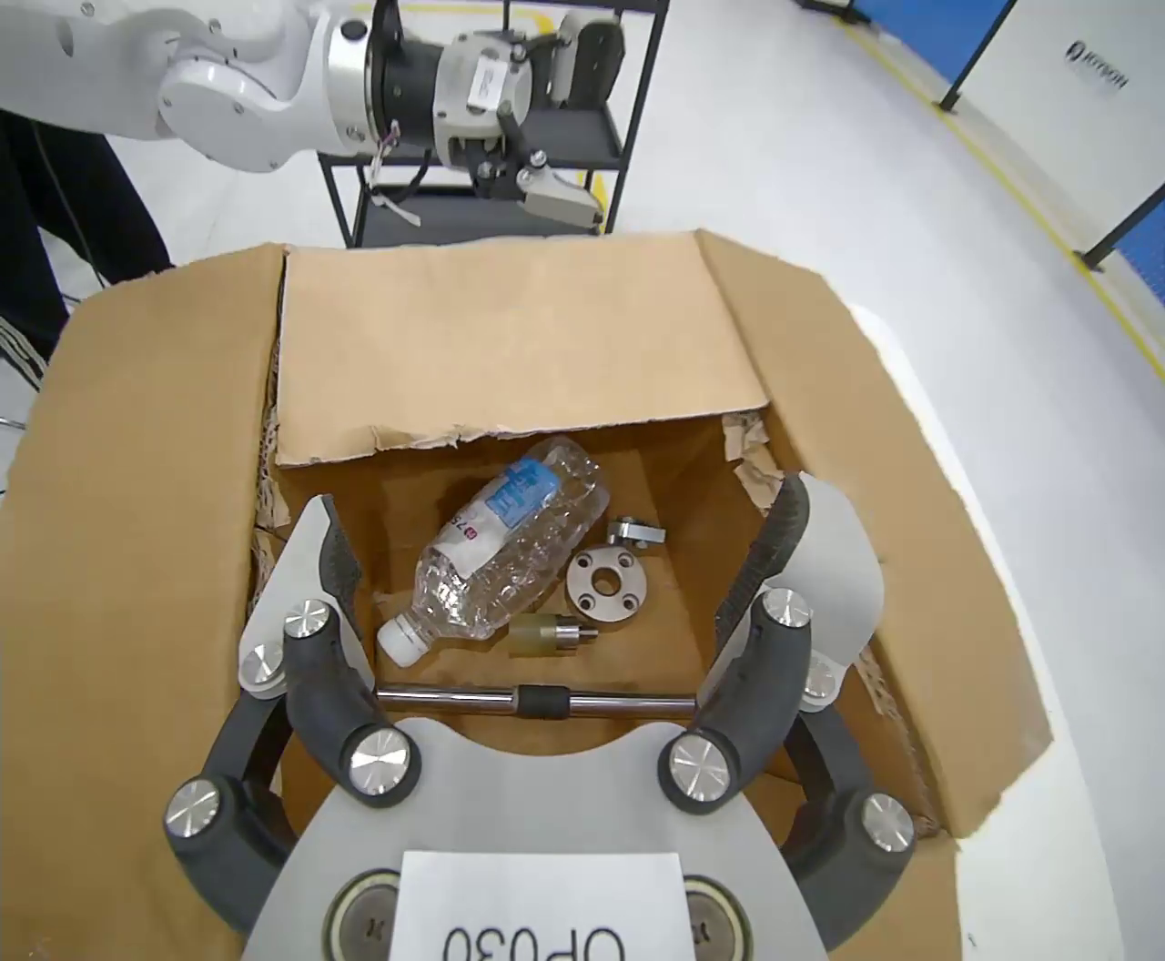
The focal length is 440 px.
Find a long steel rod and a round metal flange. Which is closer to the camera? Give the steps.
Long steel rod: pixel (539, 702), depth ~ 27.1 cm
Round metal flange: pixel (602, 584), depth ~ 31.8 cm
Comparison: 27.1 < 31.8
Closer: long steel rod
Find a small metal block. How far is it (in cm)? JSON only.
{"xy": [637, 531], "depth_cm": 32.5}
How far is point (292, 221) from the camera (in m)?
1.397
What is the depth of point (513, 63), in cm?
25.3
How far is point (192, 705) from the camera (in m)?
0.146
